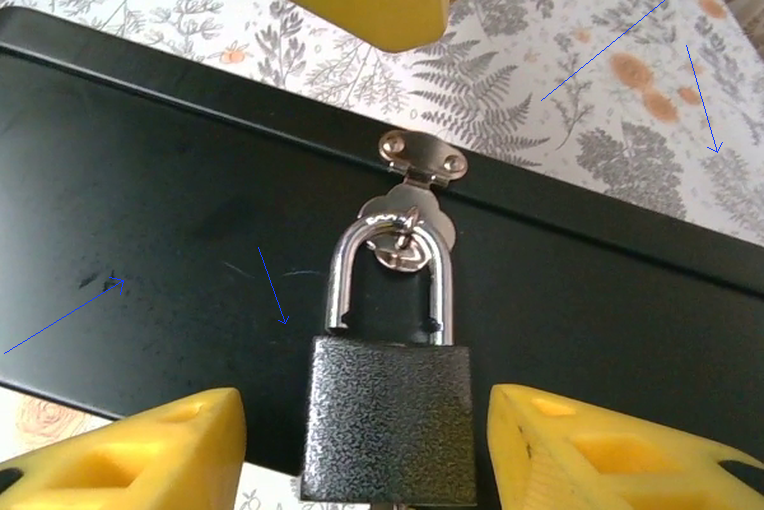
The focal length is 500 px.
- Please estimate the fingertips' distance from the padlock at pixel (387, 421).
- approx 0.006 meters
